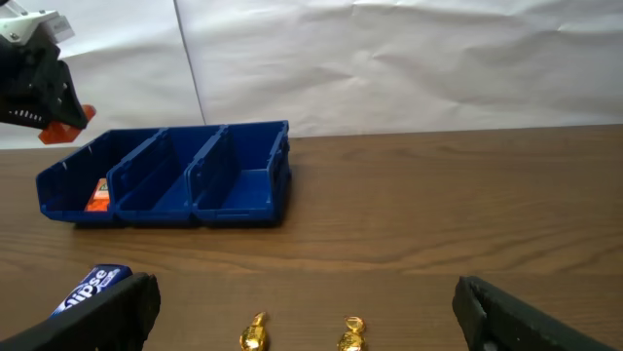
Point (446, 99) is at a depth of 55.3 cm.
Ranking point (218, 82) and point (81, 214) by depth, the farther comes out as point (218, 82).
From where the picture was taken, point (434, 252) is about 33.3 cm away.
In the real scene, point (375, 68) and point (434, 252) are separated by 33.4 cm, point to point.
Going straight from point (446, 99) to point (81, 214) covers 57.4 cm.
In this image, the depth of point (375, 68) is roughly 53.8 cm.
